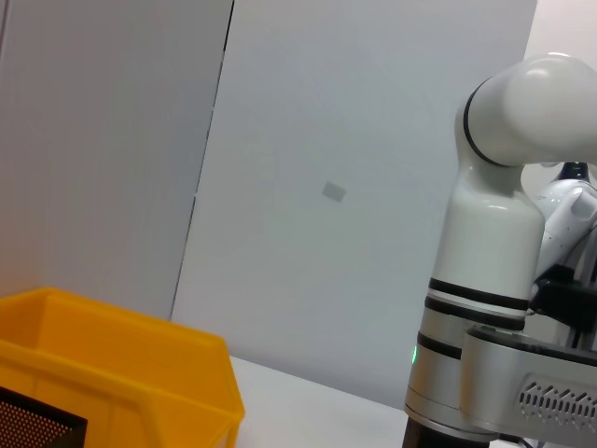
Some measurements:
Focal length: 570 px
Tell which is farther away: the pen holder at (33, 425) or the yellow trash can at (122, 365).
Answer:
the yellow trash can
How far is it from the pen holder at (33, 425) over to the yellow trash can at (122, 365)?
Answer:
0.173 meters
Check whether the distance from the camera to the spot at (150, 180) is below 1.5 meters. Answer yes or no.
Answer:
yes
